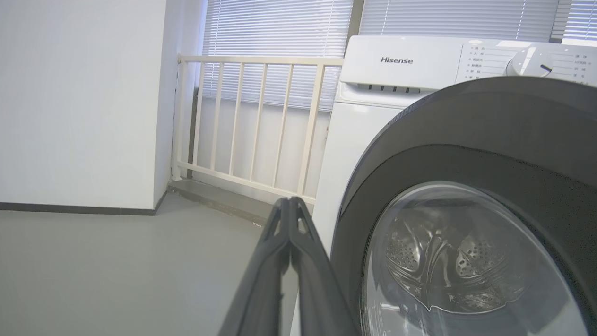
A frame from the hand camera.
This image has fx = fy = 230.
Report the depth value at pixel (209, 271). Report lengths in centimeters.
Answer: 92.4
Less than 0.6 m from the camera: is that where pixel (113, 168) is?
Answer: no
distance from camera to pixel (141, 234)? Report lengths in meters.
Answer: 1.086
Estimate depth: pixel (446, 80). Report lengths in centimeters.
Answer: 37.6
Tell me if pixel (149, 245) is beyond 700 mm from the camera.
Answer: yes
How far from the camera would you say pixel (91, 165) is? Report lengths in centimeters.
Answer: 115.8
